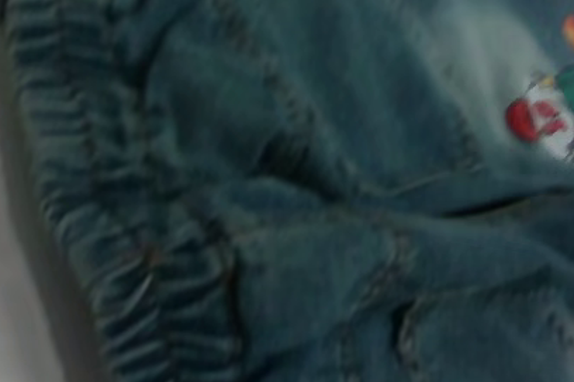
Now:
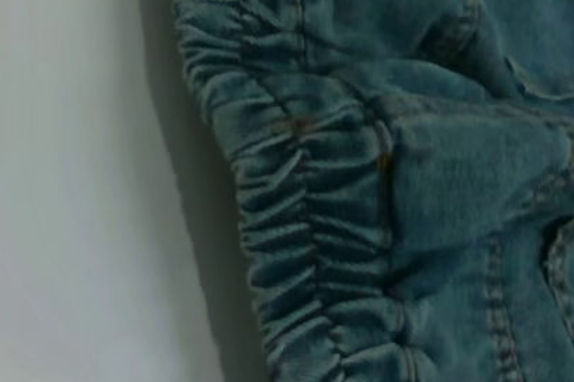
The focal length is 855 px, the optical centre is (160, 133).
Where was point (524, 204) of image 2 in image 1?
[363, 297]
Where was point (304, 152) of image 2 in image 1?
[154, 276]
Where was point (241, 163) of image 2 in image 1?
[96, 292]
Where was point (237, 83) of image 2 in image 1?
[89, 217]
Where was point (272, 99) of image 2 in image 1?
[122, 229]
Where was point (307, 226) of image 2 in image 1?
[163, 343]
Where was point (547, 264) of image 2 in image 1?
[399, 347]
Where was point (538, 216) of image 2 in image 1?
[381, 305]
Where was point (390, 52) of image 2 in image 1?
[232, 171]
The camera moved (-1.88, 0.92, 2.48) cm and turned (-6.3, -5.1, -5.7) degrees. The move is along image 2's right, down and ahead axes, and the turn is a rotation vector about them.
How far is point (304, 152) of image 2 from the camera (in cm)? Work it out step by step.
Match in image 1: (154, 276)
Lens distortion: small
With the camera's turn undone = (154, 276) rotated by (6.3, 5.1, 5.7) degrees = (220, 184)
Parallax in x = 220 - 304 = -84 px
Pixels from centre = 220 - 160 = 60 px
Depth = (focal length * move right - pixels from centre * move ahead) / parallax = (855 * (-1.88) - 60 * 2.48) / (-84) = (-1607.4 - 148.8) / (-84) = -1756.2 / (-84) = 20.9 cm
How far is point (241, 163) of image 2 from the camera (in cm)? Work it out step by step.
Match in image 1: (96, 292)
Lens distortion: small
With the camera's turn undone = (96, 292) rotated by (6.3, 5.1, 5.7) degrees = (162, 193)
Parallax in x = 162 - 241 = -79 px
Pixels from centre = 162 - 160 = 2 px
Depth = (focal length * move right - pixels from centre * move ahead) / parallax = (855 * (-1.88) - 2 * 2.48) / (-79) = (-1607.4 - 4.96) / (-79) = -1612.36 / (-79) = 20.4 cm
